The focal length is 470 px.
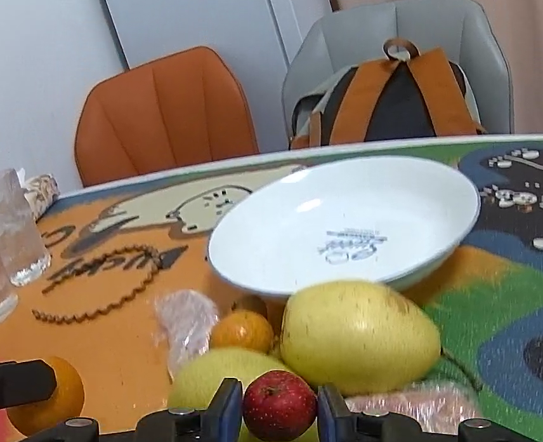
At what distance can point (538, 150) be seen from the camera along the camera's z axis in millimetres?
450

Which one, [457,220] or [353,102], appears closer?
[457,220]

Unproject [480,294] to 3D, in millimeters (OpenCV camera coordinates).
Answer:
(135, 45, 282)

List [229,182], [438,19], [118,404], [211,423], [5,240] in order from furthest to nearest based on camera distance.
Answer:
[438,19], [229,182], [5,240], [118,404], [211,423]

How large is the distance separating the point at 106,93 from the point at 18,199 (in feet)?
2.670

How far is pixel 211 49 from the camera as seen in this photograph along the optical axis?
1.183m

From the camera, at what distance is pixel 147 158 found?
123.2 cm

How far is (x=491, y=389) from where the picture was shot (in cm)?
21.4

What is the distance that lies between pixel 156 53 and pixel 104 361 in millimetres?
1129

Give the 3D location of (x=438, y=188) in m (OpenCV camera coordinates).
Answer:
(0.133, -0.028, 0.365)

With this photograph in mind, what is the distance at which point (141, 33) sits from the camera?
4.119ft

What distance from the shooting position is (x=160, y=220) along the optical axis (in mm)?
550

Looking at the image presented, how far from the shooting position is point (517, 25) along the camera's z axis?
1284 mm

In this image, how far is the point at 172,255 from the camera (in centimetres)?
45.5

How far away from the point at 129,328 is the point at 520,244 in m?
0.310

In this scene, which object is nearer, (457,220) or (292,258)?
(457,220)

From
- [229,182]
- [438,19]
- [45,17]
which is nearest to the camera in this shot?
[229,182]

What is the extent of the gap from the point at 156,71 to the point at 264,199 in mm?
947

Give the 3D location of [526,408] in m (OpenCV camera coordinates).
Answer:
(0.126, 0.089, 0.196)

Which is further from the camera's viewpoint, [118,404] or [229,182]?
[229,182]

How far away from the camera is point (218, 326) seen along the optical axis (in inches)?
10.81

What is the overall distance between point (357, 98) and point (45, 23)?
2.802 ft

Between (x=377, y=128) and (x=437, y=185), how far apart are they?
43.8cm
